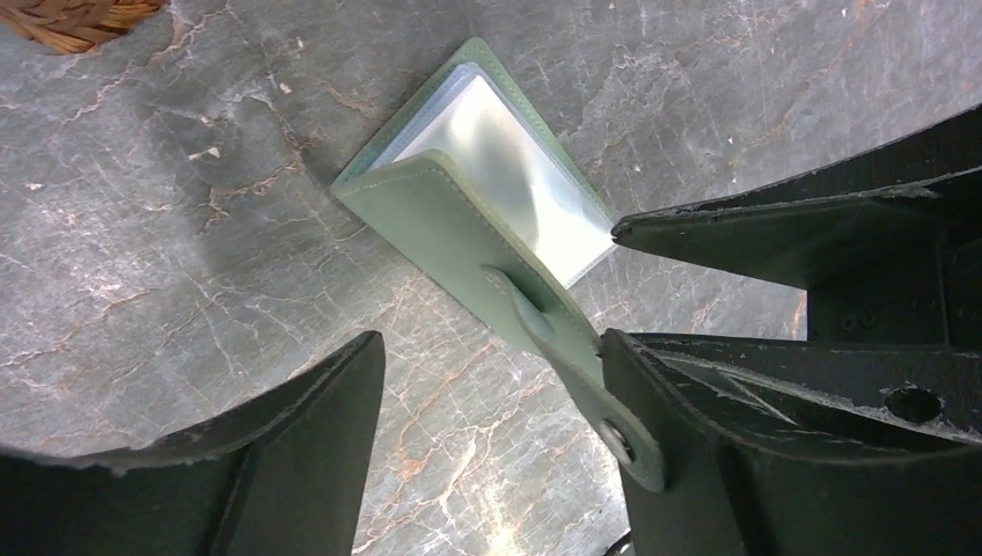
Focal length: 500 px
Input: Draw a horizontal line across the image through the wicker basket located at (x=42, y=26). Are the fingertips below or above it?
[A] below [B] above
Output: A
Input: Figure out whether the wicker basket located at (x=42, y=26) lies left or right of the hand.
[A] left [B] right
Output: A
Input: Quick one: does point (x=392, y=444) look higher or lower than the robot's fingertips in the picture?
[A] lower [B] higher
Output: A
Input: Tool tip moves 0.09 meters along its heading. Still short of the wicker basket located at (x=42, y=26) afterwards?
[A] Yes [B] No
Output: B
